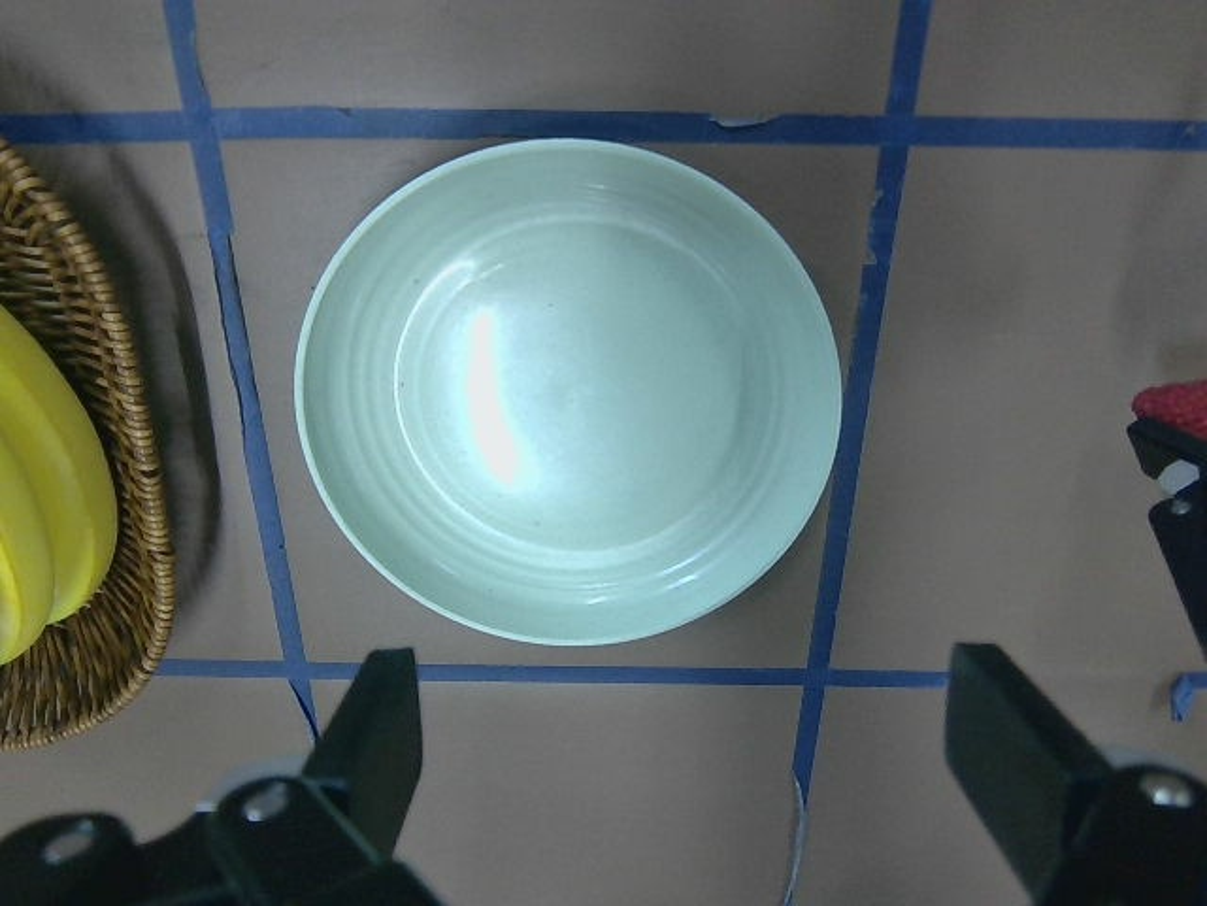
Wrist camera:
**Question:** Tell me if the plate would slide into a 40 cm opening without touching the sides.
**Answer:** yes

